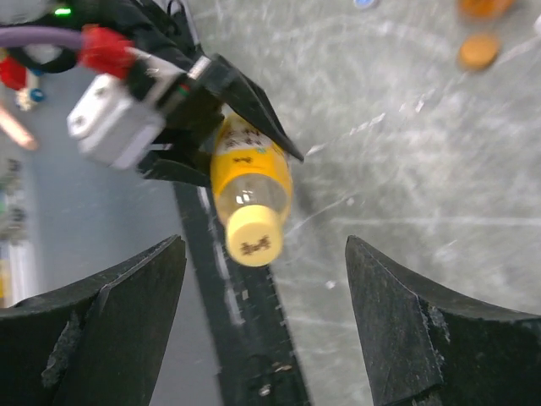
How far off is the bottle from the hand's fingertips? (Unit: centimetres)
About 6.8cm.

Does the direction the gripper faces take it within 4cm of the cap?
Yes.

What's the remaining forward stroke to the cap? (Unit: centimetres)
About 1.4cm.

